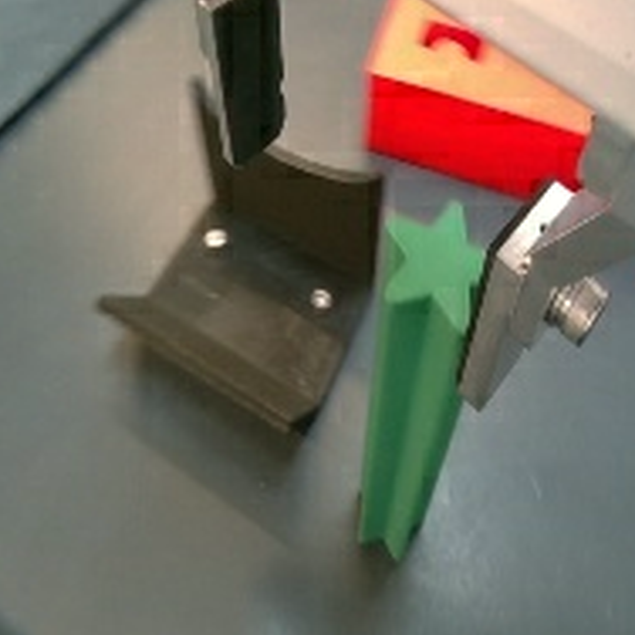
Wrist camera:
Which of the spot at column 579, row 352 and the spot at column 454, row 143 is the camera farther from?
1: the spot at column 454, row 143 2: the spot at column 579, row 352
Answer:
1
Which is farther from the spot the photo was taken from, the spot at column 234, row 623 or the spot at column 467, row 180?
1: the spot at column 234, row 623 2: the spot at column 467, row 180
Answer:
2
I'd like the distance from the camera to the spot at column 393, row 565.
1: 0.26 meters 2: 2.68 meters 3: 1.23 meters 4: 0.56 meters
Answer:
1
camera to the spot at column 82, row 562 distance pls
1: 0.42 meters 2: 0.26 meters 3: 1.12 meters 4: 0.69 meters
Answer:
2
